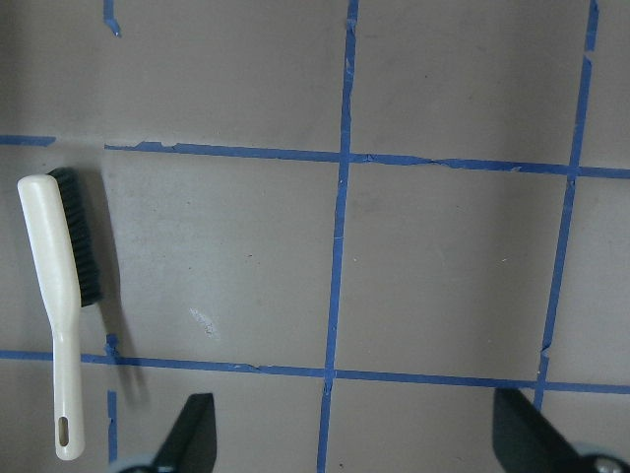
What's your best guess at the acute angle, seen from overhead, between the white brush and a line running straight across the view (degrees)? 84°
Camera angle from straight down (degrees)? 10°
